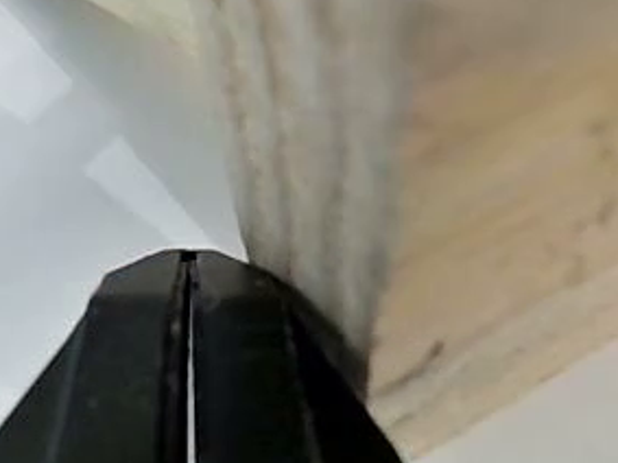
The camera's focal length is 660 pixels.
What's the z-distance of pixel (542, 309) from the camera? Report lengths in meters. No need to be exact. around 0.09 m
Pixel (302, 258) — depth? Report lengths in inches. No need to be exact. around 3 in
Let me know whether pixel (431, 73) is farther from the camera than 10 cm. no
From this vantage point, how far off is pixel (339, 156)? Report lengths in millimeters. around 65 mm
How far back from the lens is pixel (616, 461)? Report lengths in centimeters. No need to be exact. around 11 cm
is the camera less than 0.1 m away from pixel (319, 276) yes
